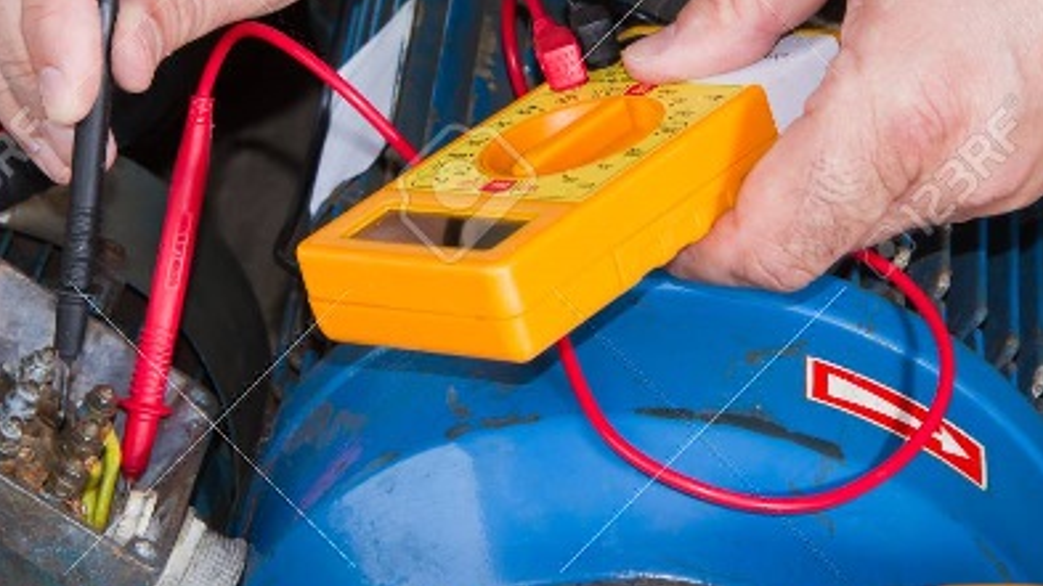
Q: Where along the depth axis is the digital multimeter, counting from the camera?
A) 28.4 cm B) 62.6 cm C) 42.1 cm
A: B
Q: How far into the scene is pixel (410, 290), counting from the camera?
A) 18.2 cm B) 62.2 cm C) 115.0 cm D) 33.6 cm
A: B
Q: Given 90 cm, is pixel (712, 502) nearer the camera than that?
A) No B) Yes
A: B
